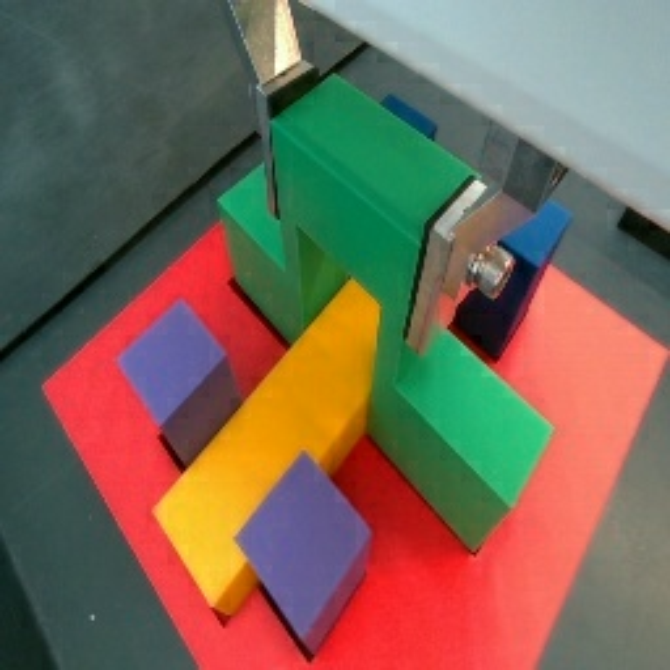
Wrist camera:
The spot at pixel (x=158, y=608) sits 21.5 centimeters from the camera.
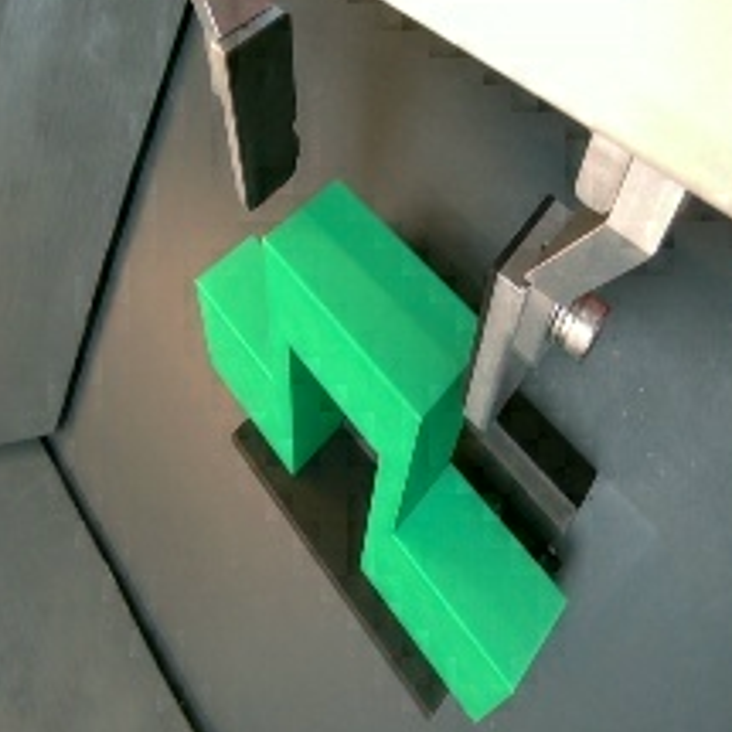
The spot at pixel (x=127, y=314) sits 32.5 centimeters from the camera.
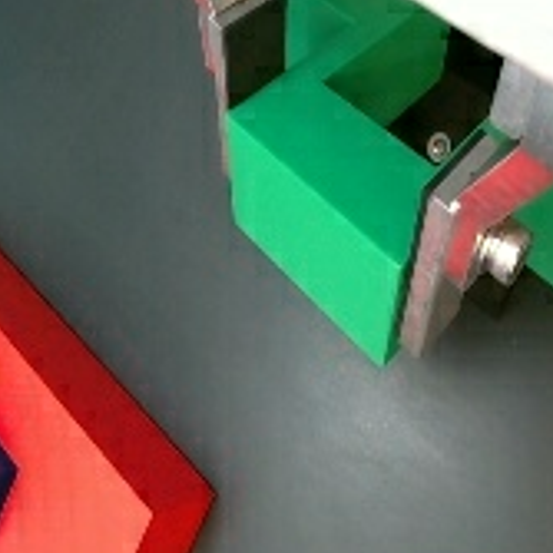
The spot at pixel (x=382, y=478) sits 21.7 centimeters from the camera.
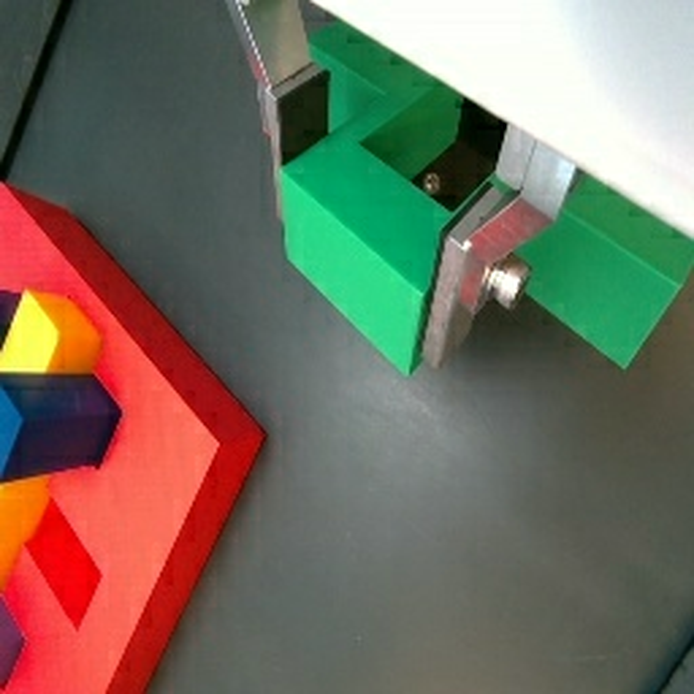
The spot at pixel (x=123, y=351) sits 25.6 centimeters from the camera.
